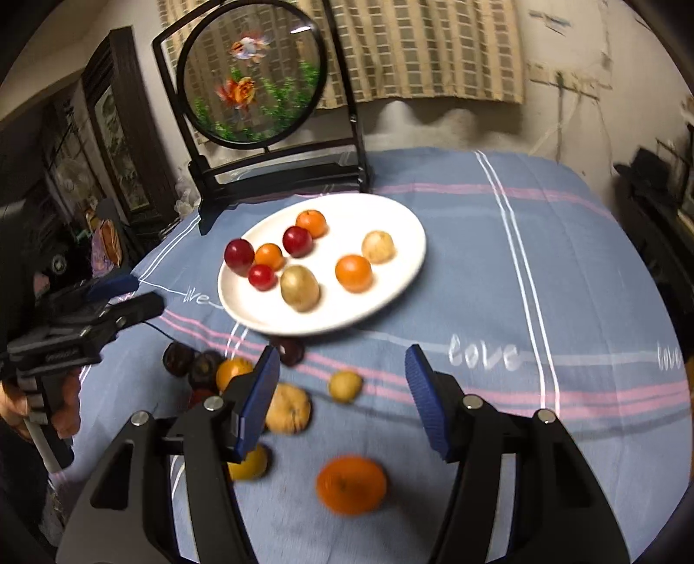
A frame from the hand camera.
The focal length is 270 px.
Is the pale speckled fruit at (345, 384) nearer the camera than the white plate, or is it the reverse? the pale speckled fruit
Jaw opening for the pale speckled fruit at (345, 384)? 26 mm
